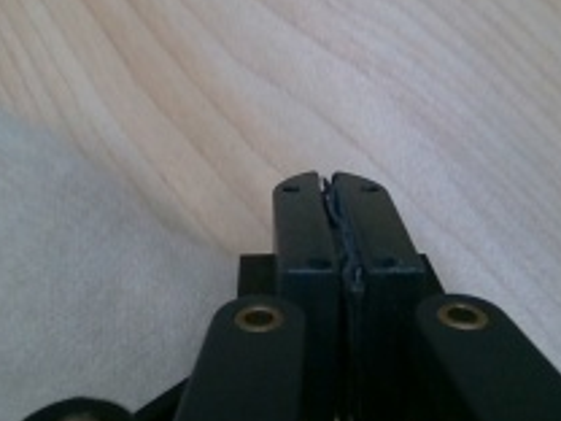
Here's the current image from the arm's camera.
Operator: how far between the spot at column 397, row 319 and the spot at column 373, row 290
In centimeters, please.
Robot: Roughly 0.5 centimeters.
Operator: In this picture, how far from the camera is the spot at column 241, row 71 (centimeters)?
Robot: Its depth is about 13.9 centimeters.
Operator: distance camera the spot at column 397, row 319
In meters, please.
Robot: It's roughly 0.078 meters from the lens.
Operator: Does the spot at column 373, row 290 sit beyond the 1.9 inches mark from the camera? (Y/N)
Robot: Y
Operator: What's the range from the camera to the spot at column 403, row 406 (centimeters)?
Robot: The depth is 7.9 centimeters.
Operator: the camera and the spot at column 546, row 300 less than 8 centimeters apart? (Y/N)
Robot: N
